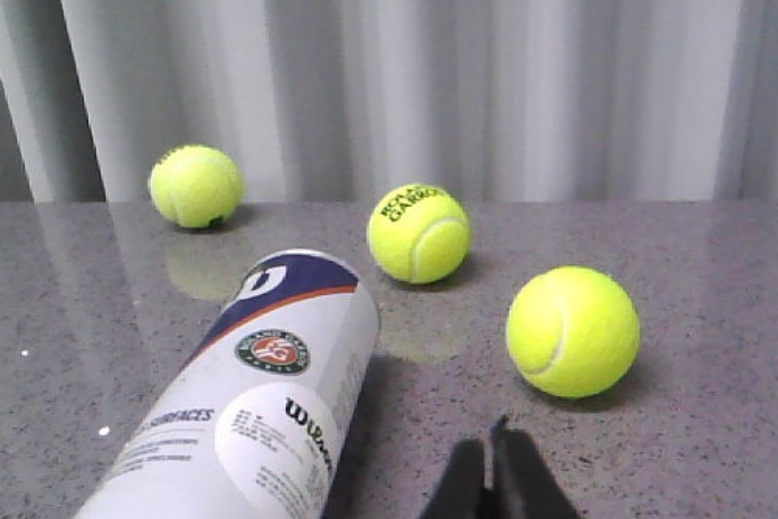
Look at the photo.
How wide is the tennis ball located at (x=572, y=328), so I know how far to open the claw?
approx. 6.3 cm
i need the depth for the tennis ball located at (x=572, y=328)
approx. 34.6 cm
